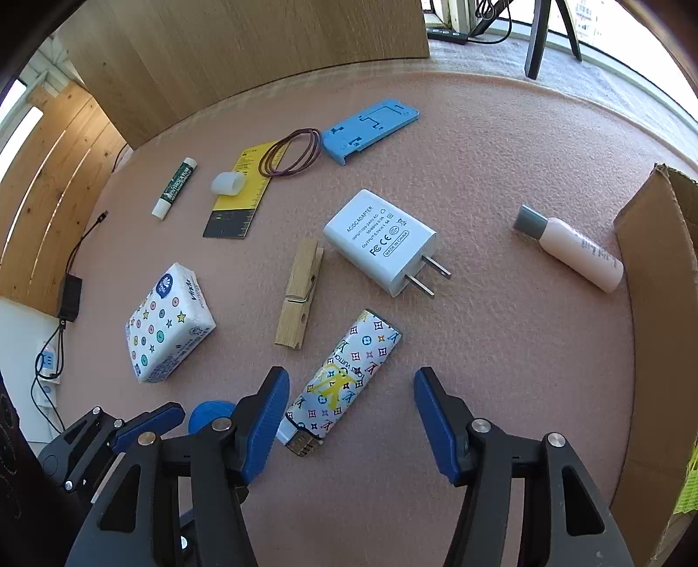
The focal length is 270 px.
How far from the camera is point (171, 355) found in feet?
0.479

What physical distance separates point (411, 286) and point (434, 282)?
12 millimetres

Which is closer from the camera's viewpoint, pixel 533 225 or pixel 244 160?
pixel 533 225

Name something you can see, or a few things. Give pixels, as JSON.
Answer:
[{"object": "cardboard box", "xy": [658, 305]}]

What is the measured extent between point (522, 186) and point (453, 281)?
8.4 centimetres

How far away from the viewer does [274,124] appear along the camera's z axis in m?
0.208

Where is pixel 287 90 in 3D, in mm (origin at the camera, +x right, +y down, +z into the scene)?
(-71, -239, 227)

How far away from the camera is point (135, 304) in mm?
198

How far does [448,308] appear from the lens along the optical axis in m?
0.128

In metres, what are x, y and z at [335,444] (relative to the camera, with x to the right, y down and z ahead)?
(-0.008, 0.073, 0.124)

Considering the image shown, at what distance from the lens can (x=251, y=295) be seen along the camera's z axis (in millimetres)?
160

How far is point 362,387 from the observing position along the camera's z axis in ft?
0.400

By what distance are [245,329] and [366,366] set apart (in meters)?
0.080

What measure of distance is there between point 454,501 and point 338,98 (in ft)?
1.020

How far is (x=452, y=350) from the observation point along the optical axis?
4.81 inches

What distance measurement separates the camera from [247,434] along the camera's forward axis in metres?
0.069

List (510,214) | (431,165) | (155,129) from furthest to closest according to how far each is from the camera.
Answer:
(155,129) → (431,165) → (510,214)

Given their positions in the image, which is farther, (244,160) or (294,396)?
(244,160)
